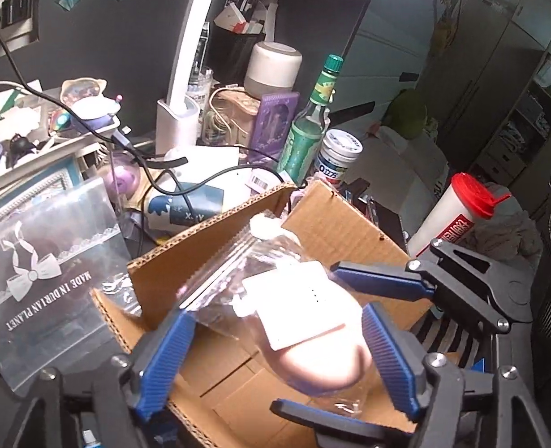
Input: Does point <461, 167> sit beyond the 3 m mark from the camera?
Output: No
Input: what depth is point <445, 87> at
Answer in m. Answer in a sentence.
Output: Point <445, 87> lies at roughly 1.88 m from the camera.
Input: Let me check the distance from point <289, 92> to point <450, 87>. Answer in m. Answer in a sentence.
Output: The distance of point <289, 92> from point <450, 87> is about 2.29 m.
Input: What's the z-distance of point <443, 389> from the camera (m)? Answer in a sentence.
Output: Relative to the camera, point <443, 389> sits at a depth of 0.06 m.
